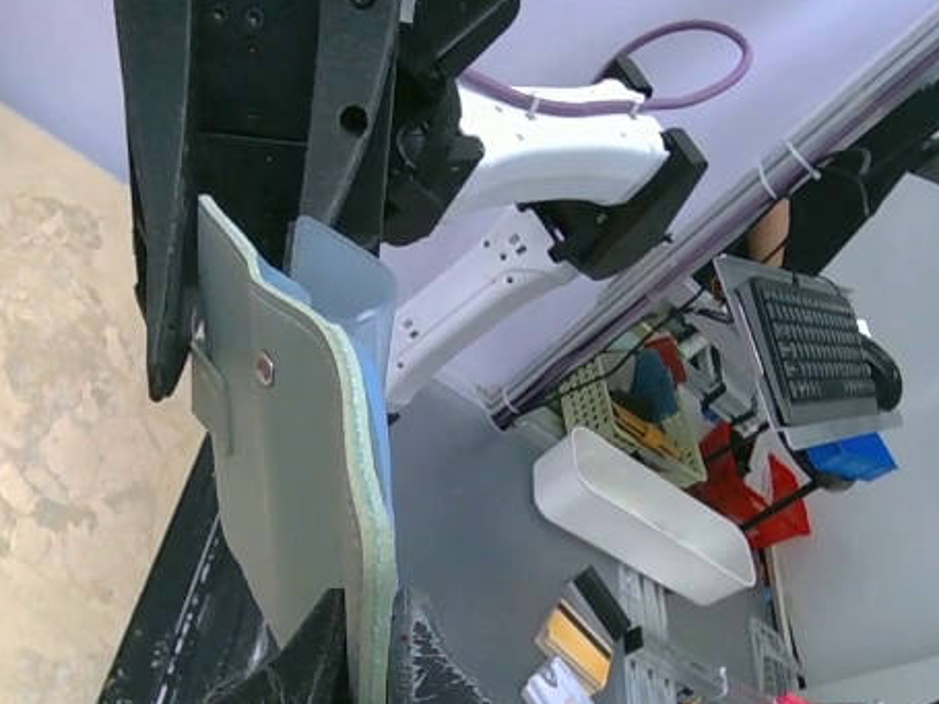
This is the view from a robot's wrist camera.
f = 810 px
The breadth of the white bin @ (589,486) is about 120 mm.
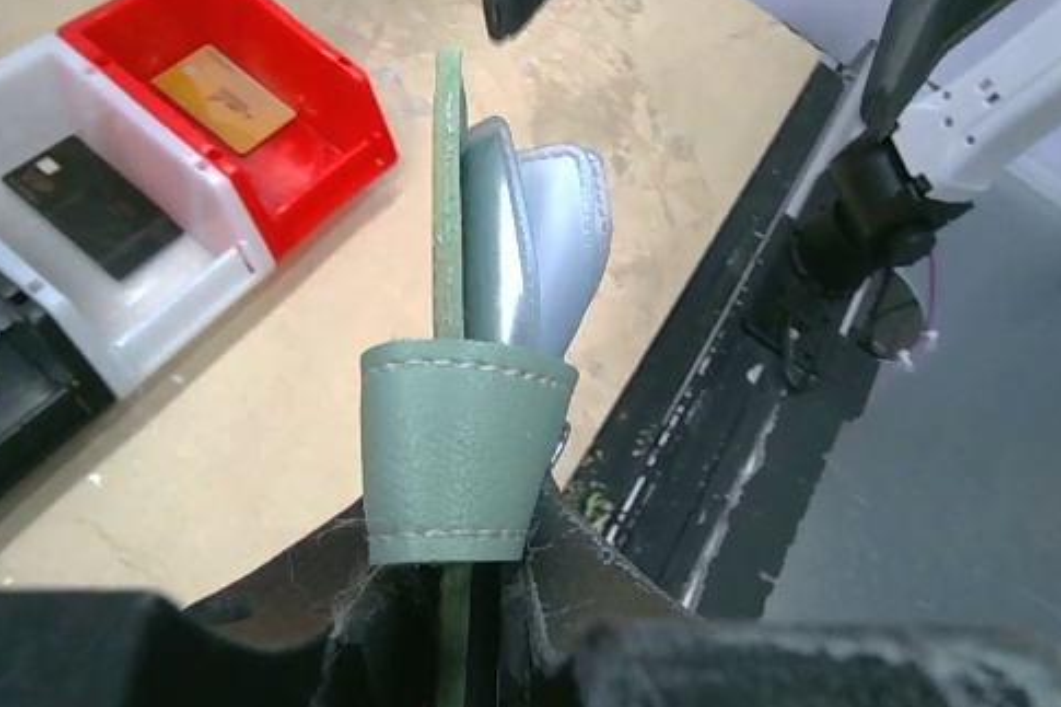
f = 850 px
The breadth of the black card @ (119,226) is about 50 mm.
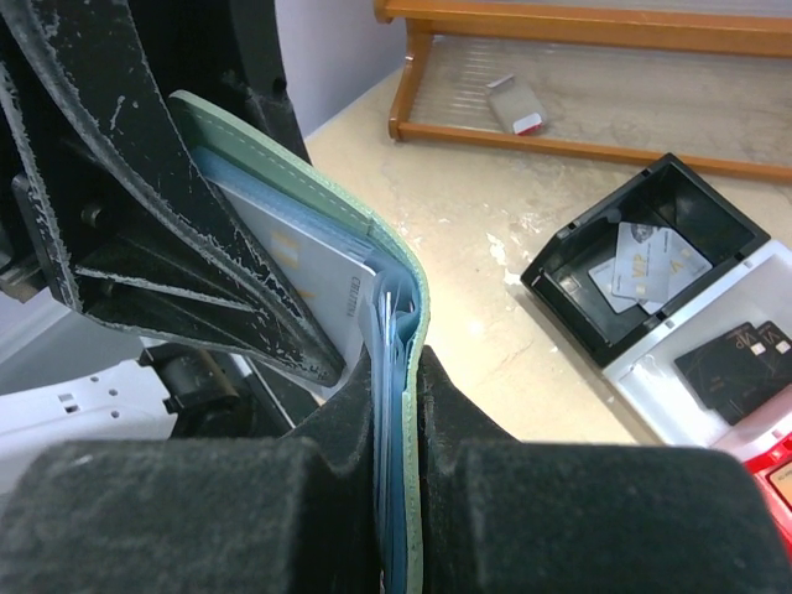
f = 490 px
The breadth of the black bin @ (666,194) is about 118 mm.
